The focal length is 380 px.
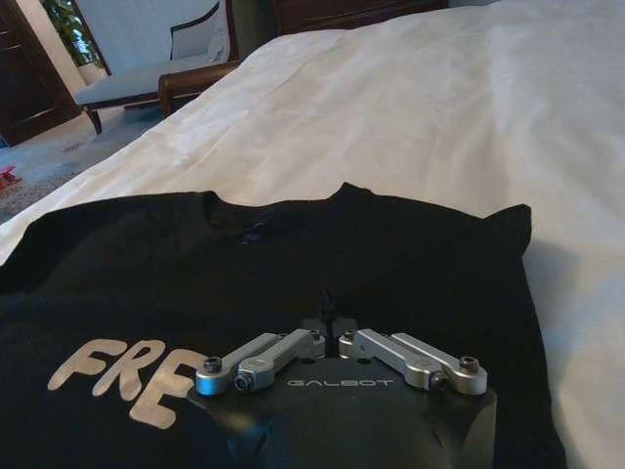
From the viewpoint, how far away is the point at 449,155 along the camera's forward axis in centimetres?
40.0

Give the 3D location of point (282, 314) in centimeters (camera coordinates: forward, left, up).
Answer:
(27.5, 1.8, -5.5)

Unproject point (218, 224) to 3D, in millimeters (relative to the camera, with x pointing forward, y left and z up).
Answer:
(378, 89, 14)

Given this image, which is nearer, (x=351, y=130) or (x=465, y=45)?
(x=351, y=130)

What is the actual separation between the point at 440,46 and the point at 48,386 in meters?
0.81

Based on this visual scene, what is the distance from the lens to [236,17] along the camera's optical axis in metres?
2.52

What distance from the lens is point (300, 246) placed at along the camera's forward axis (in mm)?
330

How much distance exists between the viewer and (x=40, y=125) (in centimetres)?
400.7

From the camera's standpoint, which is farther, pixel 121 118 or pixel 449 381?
pixel 121 118

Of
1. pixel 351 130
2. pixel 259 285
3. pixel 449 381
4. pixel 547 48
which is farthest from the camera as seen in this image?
pixel 547 48

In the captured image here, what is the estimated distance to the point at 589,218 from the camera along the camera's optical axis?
28.6 cm

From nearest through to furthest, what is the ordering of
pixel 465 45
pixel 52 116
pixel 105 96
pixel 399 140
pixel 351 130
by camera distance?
pixel 399 140
pixel 351 130
pixel 465 45
pixel 105 96
pixel 52 116

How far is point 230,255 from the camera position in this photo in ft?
1.11

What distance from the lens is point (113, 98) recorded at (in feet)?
10.24

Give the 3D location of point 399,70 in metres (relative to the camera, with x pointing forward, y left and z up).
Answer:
(0.675, -0.163, 0.297)

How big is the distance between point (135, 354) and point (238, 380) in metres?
0.18

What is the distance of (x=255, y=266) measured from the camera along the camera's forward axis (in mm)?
322

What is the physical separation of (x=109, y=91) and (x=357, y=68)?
305.7cm

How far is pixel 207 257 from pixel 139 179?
0.27m

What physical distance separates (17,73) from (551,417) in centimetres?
504.6

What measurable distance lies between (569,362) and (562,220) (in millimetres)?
127

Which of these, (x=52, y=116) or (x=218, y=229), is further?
(x=52, y=116)

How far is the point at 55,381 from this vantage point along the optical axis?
0.26 m
